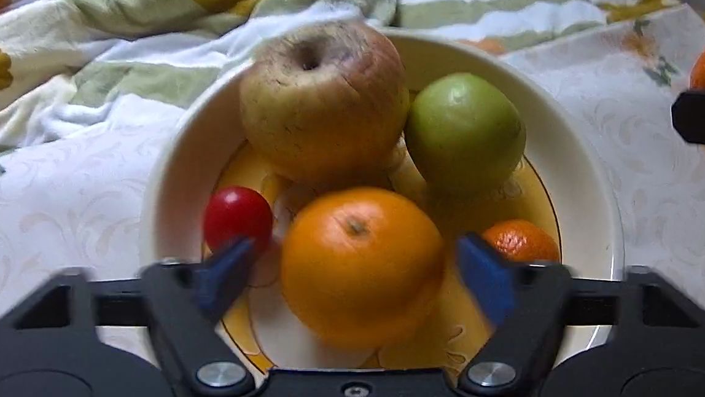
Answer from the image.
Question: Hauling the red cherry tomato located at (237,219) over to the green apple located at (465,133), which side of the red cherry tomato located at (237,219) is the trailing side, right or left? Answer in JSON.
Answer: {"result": "left"}

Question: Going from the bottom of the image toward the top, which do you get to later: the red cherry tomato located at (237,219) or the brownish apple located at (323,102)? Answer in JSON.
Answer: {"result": "the brownish apple"}

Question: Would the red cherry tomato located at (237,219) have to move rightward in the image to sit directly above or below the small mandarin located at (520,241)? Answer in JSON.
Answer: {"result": "yes"}

